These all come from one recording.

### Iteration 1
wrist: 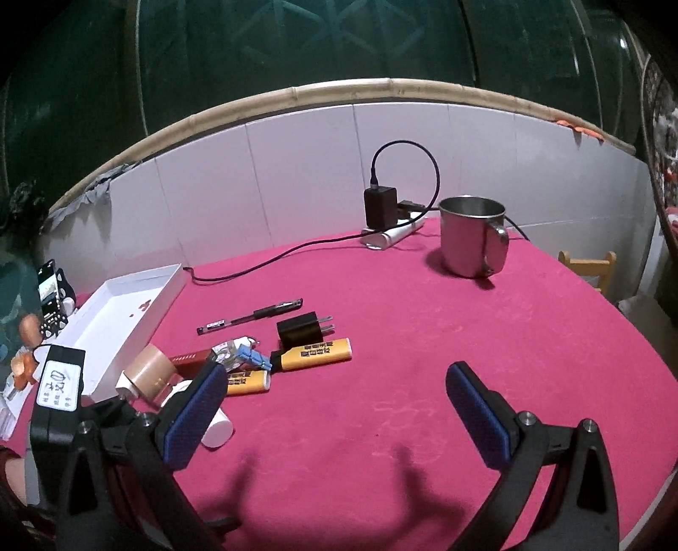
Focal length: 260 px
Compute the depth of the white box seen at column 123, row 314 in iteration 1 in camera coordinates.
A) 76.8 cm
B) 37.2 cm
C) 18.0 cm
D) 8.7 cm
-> B) 37.2 cm

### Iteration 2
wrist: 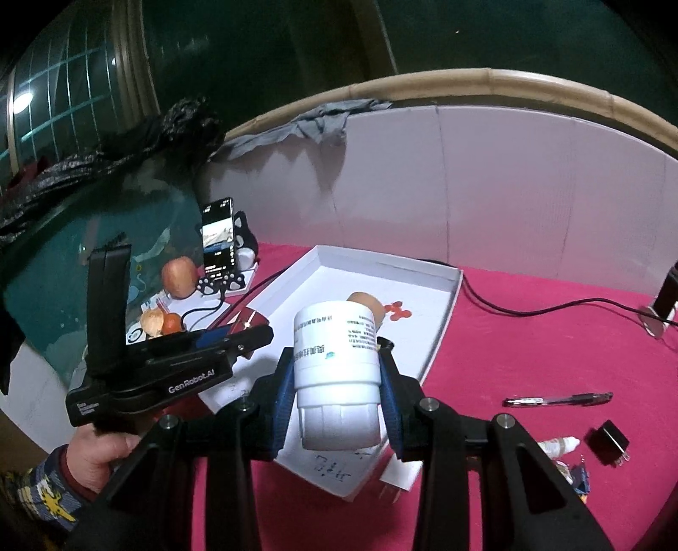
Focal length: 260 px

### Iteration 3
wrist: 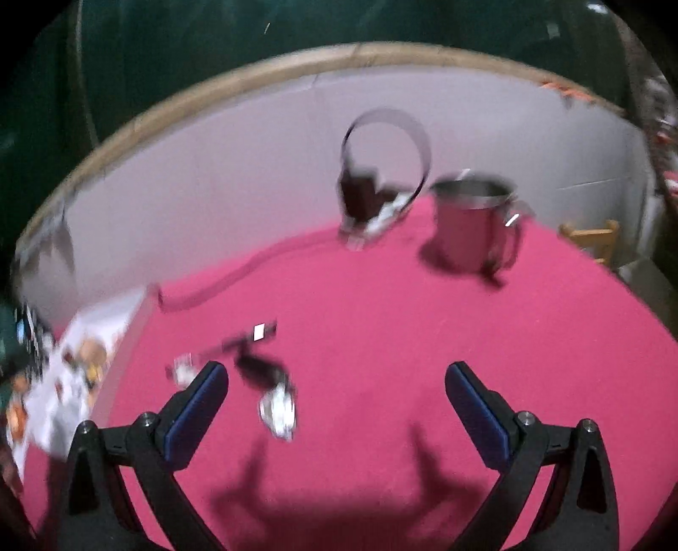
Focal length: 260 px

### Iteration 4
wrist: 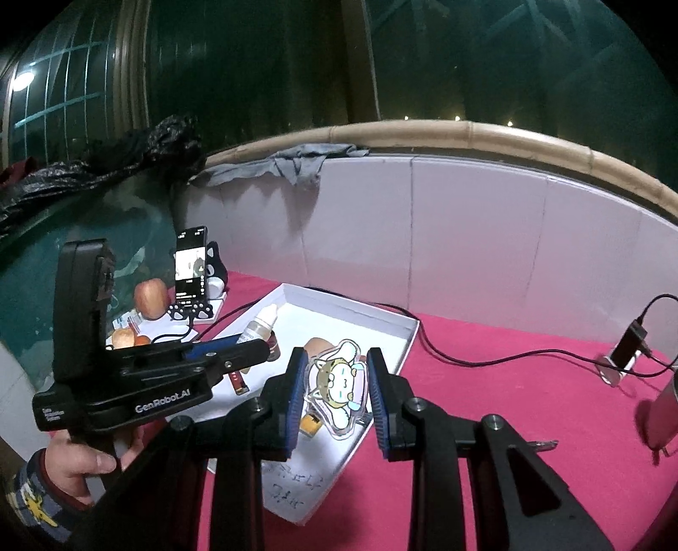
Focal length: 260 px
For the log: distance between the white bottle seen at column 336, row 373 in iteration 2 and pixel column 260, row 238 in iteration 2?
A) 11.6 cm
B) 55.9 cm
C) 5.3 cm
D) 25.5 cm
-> B) 55.9 cm
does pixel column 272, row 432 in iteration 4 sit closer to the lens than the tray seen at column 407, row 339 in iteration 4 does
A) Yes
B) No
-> A) Yes
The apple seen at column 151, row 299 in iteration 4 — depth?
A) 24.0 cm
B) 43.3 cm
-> B) 43.3 cm
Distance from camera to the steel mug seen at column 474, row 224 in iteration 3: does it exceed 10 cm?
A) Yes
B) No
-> A) Yes
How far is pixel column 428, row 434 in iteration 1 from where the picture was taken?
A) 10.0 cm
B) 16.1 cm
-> B) 16.1 cm
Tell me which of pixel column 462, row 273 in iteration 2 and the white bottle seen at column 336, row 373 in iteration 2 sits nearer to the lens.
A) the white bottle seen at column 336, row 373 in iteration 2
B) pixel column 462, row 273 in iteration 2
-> A) the white bottle seen at column 336, row 373 in iteration 2
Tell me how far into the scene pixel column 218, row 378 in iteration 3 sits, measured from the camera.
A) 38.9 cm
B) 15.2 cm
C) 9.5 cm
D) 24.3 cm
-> C) 9.5 cm
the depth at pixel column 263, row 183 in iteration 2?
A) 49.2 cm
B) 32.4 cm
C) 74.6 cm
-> A) 49.2 cm
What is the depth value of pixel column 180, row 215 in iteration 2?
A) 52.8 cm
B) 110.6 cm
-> A) 52.8 cm
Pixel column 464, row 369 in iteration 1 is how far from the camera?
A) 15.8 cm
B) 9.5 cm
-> B) 9.5 cm
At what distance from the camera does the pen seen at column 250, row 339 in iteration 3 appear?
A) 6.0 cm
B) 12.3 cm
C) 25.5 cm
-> C) 25.5 cm
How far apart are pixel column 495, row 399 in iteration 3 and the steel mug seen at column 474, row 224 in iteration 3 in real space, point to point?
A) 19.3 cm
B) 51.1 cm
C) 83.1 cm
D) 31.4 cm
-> A) 19.3 cm
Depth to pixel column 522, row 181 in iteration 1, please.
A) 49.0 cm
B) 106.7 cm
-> A) 49.0 cm
